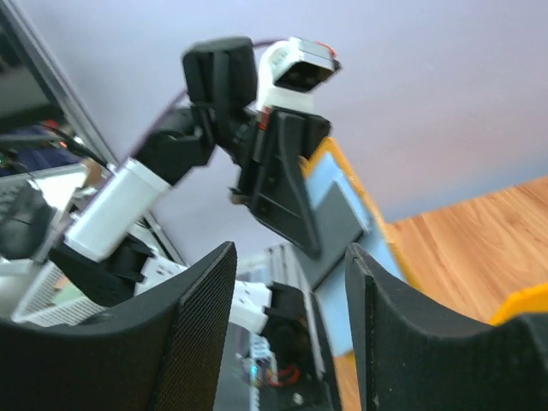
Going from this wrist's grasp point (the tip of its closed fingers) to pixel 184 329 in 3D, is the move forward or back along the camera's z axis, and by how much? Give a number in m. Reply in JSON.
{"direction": "back", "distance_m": 0.064}

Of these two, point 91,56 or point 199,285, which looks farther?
point 91,56

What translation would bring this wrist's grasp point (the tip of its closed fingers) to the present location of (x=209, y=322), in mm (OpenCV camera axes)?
(-25, 14, -44)

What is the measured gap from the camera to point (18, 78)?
1.827 ft

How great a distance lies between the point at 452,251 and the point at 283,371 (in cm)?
40.3

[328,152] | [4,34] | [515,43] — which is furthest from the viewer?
[515,43]

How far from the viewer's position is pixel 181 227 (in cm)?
88.1

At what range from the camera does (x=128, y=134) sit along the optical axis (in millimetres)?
750

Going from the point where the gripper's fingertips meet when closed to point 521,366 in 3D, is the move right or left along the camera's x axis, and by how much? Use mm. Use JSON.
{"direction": "right", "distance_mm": 16}

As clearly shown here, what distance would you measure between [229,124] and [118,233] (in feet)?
0.719

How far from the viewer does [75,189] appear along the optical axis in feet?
2.017

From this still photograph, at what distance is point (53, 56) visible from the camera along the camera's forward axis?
0.663 metres

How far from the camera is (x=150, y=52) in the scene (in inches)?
26.23

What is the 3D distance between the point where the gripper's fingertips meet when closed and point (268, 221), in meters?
0.190

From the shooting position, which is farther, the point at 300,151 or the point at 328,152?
the point at 300,151

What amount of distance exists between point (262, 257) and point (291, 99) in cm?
62.4

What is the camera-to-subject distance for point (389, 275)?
0.343ft

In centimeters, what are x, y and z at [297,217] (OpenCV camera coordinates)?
(2.0, 1.0, 30.9)

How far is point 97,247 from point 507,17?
79.4 centimetres

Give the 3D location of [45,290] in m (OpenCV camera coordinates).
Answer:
(-0.563, 0.211, 0.959)

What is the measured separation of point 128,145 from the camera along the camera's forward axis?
0.762 m

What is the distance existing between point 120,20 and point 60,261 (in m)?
0.408

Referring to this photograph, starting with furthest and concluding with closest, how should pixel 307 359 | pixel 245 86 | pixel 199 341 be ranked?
pixel 307 359
pixel 245 86
pixel 199 341

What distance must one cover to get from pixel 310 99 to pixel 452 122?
1.809 feet

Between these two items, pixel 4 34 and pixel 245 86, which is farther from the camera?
pixel 4 34

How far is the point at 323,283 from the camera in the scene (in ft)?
0.961

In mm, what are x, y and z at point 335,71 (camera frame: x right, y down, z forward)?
(53, -115, 310)
